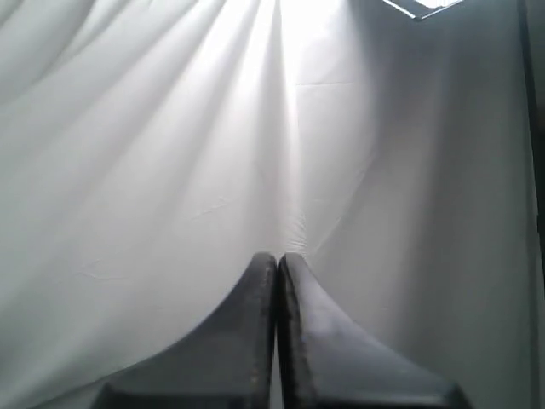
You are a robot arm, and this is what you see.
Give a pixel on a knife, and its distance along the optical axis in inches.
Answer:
I can't spot any knife.
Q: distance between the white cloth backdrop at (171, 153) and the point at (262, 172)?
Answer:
approx. 8.2 inches
